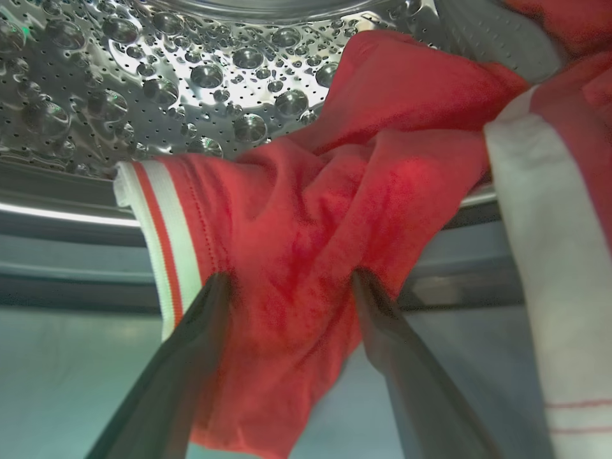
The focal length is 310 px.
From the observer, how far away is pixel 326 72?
0.859 feet

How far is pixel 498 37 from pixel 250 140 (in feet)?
0.544

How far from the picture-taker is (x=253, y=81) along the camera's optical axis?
26.1 cm

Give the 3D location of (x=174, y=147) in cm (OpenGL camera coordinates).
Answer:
(-10.0, 6.2, -23.2)

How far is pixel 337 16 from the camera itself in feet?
0.909

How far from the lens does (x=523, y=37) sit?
0.505 ft

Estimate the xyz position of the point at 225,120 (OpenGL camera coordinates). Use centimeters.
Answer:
(-6.4, 8.6, -24.6)

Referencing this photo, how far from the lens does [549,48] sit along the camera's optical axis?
0.464 ft

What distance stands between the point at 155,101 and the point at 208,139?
0.170 ft

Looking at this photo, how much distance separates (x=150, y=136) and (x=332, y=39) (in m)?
0.174

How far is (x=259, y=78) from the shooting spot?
0.859 ft

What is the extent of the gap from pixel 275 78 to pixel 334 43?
6.0cm

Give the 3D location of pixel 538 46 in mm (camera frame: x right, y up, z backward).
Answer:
(107, 84, -146)

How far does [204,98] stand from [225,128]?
0.033 meters

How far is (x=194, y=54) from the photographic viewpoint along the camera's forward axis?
261 millimetres

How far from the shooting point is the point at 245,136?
24.3cm

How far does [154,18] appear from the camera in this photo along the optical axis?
25.8 cm
